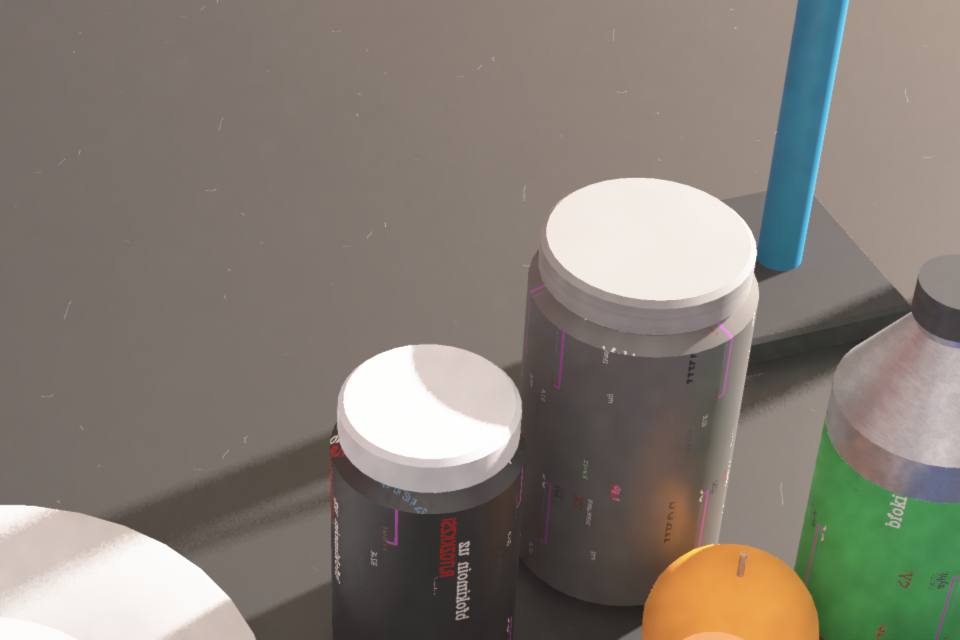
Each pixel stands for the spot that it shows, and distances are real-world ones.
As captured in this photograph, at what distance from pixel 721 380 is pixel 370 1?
1.557ft

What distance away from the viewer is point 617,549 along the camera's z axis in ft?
2.283

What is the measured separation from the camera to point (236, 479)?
0.767 meters

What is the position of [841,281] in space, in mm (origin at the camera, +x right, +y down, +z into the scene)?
(161, -17, 859)

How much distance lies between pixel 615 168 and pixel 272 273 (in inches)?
7.32

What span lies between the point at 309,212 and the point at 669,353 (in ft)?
1.024

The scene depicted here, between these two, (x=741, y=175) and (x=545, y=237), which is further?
(x=741, y=175)

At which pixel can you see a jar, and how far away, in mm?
(426, 498), 618 mm

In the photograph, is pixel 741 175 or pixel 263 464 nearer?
pixel 263 464

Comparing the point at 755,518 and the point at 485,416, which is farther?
the point at 755,518

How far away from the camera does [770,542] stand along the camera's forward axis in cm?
75.2

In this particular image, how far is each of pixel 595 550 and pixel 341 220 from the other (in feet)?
0.877

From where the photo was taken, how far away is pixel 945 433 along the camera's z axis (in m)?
0.623

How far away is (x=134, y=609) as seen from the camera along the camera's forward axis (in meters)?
0.697

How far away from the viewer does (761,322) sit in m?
0.834

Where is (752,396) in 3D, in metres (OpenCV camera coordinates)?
(0.116, 0.033, 0.819)

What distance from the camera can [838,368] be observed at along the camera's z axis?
0.659 metres

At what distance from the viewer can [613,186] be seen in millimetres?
679
